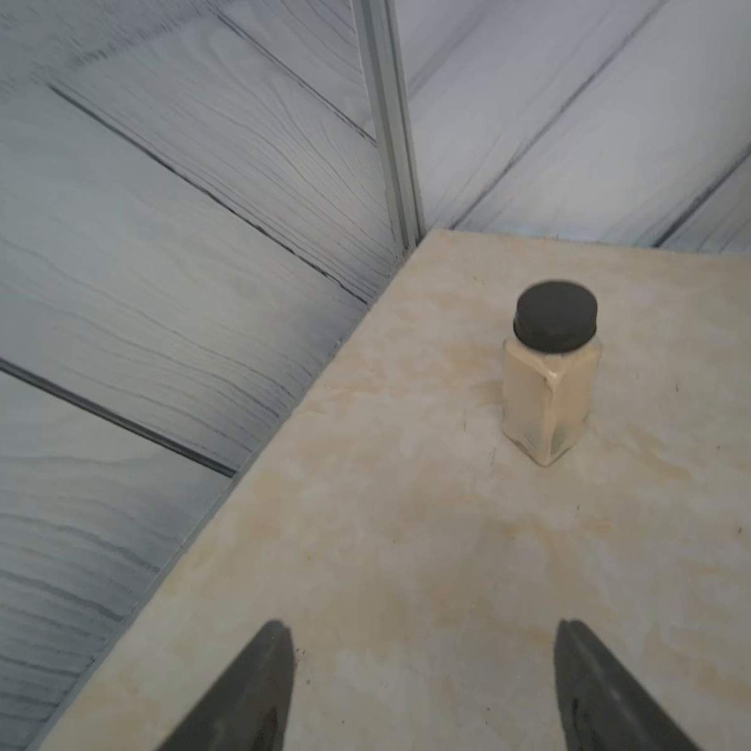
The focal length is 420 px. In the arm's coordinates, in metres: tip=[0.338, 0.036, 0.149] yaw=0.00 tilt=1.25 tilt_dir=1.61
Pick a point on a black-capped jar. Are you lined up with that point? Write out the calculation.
Black-capped jar: at (551, 383)
Going straight down, the gripper lands at: (448, 737)
Error right in the image ≈ 0.065 m
Error up in the image ≈ 0.122 m
Image right, in the arm's axes = (cos(yaw), sin(yaw)) = (cos(0.00), sin(0.00)) = (1.000, 0.000)
Image up, in the arm's axes = (-sin(yaw), cos(yaw)) = (0.000, 1.000)
Move = error right × image right + error up × image up = 0.065 × (1.000, 0.000) + 0.122 × (0.000, 1.000) = (0.065, 0.122) m
Goal = tip + move = (0.338, 0.036) + (0.065, 0.122) = (0.403, 0.158) m
Length of the move = √(0.065² + 0.122²) = 0.138 m
Lined up (within 0.02 m)? 0.138 ≥ 0.02, so no
